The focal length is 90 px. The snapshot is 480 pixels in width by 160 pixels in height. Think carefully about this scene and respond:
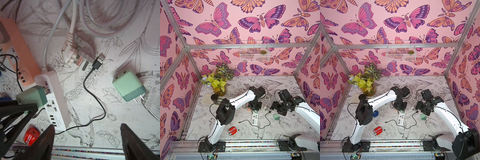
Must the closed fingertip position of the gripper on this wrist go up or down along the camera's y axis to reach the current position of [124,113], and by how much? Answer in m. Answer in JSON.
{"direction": "down", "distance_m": 0.024}

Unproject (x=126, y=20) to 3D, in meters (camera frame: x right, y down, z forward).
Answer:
(0.080, -0.094, 0.145)

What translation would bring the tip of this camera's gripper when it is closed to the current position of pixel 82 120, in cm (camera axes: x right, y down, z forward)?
(0.1, 6.0, 16.8)

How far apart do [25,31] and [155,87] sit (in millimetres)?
318

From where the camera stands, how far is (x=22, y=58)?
0.232 meters

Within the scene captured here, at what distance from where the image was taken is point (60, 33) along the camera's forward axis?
20.2 centimetres

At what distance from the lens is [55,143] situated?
14.30 inches

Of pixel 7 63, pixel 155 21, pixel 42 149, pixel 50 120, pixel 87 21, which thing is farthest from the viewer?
pixel 7 63

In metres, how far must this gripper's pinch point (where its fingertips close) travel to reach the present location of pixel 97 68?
0.118

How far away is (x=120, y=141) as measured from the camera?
23.5cm

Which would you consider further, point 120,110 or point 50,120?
point 50,120

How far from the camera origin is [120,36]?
0.157 meters

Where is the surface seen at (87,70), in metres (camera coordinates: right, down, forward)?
(0.019, -0.020, 0.205)

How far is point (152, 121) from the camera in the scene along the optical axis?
184 millimetres

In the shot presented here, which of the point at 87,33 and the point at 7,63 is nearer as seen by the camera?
the point at 87,33

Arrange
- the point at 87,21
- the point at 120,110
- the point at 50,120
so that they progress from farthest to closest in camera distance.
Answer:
the point at 50,120 → the point at 120,110 → the point at 87,21

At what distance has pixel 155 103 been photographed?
170 millimetres

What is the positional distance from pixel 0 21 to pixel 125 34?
0.268m

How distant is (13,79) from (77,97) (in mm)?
240

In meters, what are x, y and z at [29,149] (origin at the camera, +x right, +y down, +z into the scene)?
(-0.036, 0.047, 0.069)

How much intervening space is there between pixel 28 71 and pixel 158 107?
0.990 ft

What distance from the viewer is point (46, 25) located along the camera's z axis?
8.24 inches

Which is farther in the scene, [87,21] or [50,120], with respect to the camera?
[50,120]

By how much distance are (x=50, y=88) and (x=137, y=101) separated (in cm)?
20.1

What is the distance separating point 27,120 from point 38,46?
162 mm

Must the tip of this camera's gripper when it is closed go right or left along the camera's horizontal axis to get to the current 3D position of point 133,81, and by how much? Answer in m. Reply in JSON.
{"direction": "right", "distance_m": 0.085}

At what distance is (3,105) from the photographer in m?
0.168
